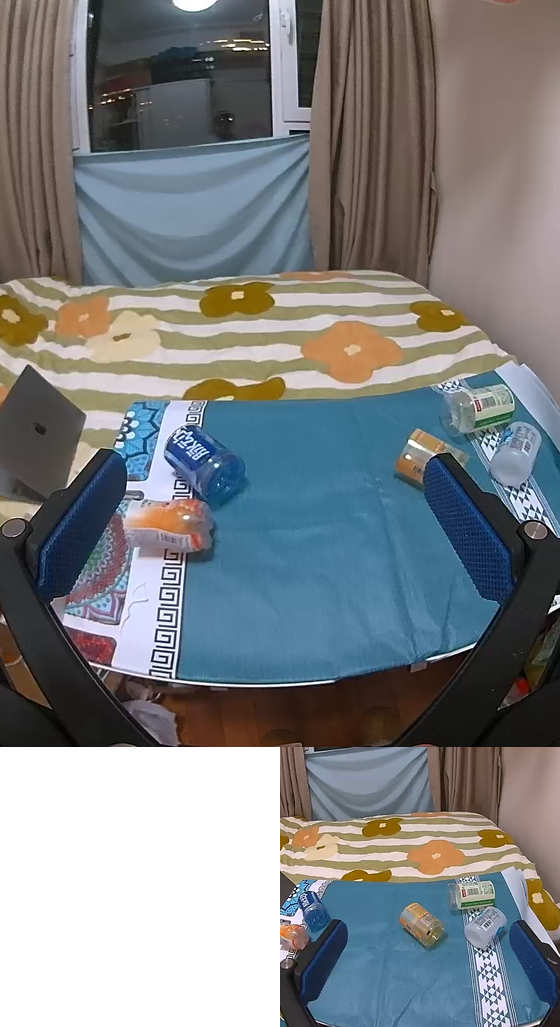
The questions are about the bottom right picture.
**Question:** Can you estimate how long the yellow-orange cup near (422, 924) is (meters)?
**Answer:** 0.093 meters.

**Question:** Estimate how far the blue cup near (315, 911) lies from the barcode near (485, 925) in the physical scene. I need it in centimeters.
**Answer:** 36.5 centimeters.

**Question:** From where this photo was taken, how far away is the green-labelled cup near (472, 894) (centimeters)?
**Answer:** 41.8 centimeters.

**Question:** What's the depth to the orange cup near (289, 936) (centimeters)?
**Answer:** 31.6 centimeters.

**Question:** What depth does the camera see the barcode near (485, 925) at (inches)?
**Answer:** 13.5 inches.

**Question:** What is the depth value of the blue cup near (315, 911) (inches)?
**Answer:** 15.0 inches.

